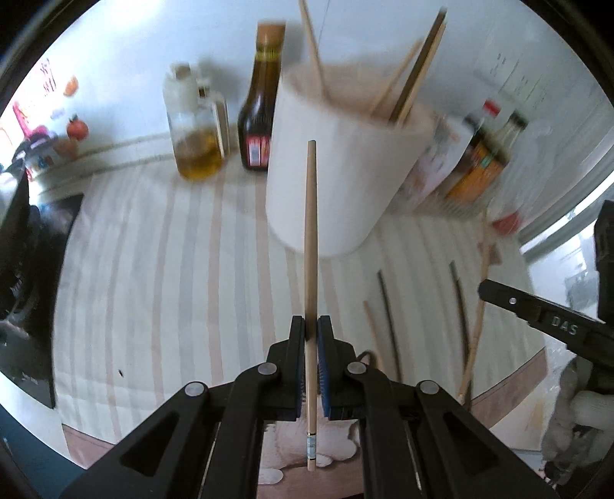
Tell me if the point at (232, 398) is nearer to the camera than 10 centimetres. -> yes
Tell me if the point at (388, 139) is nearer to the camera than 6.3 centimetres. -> no
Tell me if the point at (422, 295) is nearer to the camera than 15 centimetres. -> no
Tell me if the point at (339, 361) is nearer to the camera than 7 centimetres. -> no
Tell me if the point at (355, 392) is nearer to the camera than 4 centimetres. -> no
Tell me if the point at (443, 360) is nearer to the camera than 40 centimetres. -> yes
